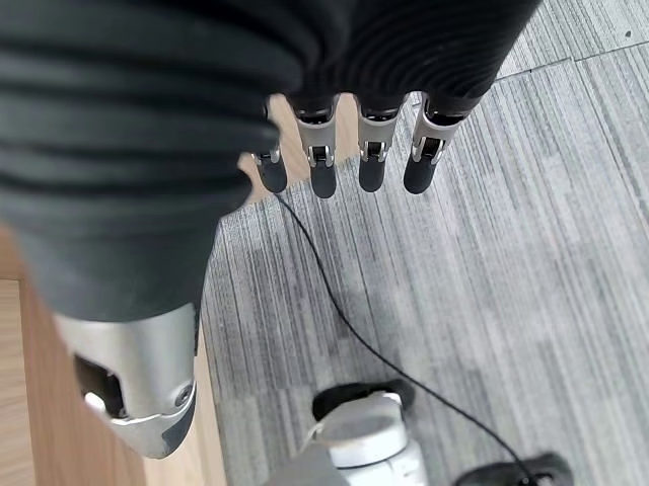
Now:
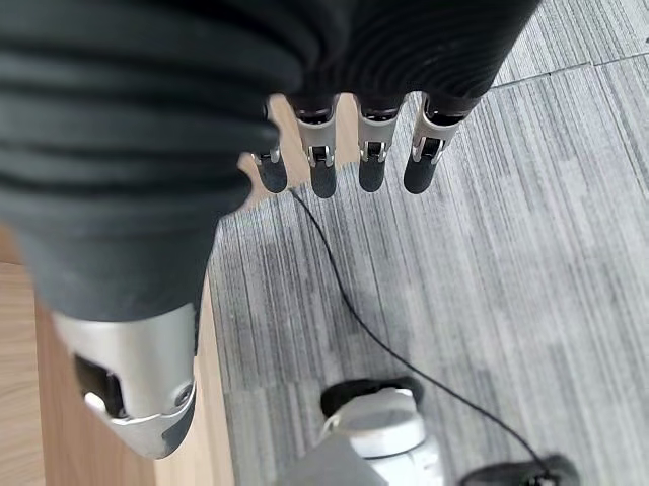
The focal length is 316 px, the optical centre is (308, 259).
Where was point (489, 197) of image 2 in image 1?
[474, 196]
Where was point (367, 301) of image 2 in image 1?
[356, 304]
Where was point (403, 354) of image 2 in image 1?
[393, 357]
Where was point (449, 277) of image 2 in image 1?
[437, 278]
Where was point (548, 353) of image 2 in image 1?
[537, 351]
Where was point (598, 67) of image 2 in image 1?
[579, 62]
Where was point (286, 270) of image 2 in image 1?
[274, 276]
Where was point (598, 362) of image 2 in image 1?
[588, 358]
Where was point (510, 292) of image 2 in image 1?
[498, 290]
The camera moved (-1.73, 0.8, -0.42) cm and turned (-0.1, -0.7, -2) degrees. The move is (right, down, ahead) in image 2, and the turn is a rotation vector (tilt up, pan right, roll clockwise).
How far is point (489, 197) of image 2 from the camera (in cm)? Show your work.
Same point in image 1: (474, 196)
Lens distortion: small
Corrected for the turn = (474, 196) rotated by (0.1, 0.7, 2) degrees = (481, 201)
Shift in x = 481 - 489 = -8 px, too small to triangulate
Depth ~ 58.7 cm
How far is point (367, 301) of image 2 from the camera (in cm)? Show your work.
Same point in image 1: (356, 304)
Lens distortion: small
Corrected for the turn = (356, 304) rotated by (0.1, 0.7, 2) degrees = (358, 305)
Shift in x = 358 - 367 = -9 px, too small to triangulate
Depth ~ 60.5 cm
